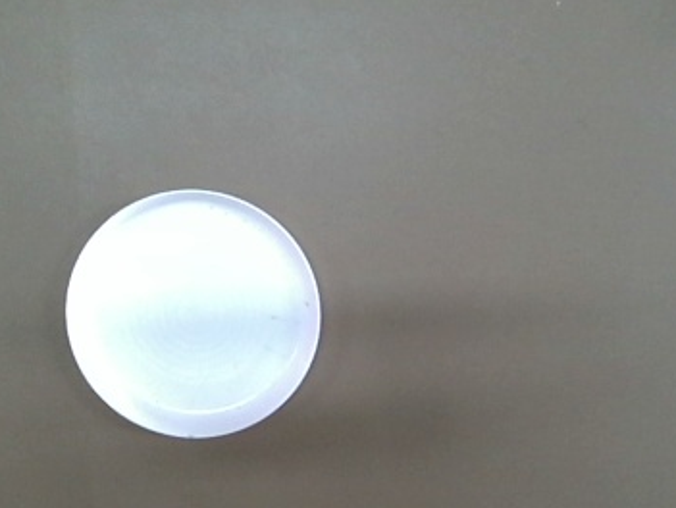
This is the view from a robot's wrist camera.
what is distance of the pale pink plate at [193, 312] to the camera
The camera's distance to the pale pink plate at [193, 312] comes out to 21.9 inches.
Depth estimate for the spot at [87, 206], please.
The spot at [87, 206] is at a depth of 21.5 inches.
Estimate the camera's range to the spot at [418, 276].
The range from the camera to the spot at [418, 276] is 22.5 inches.
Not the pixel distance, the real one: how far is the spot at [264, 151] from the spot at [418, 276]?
A string stretched from the spot at [264, 151] to the spot at [418, 276] would measure 5.8 inches.
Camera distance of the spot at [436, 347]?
From the lens, the spot at [436, 347] is about 22.8 inches away.
